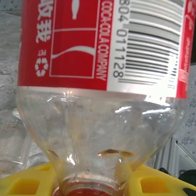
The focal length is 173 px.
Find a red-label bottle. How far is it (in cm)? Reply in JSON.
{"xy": [101, 127], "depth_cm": 5.7}
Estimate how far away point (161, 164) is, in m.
0.57
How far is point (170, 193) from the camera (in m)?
0.06
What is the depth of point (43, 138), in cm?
6.3
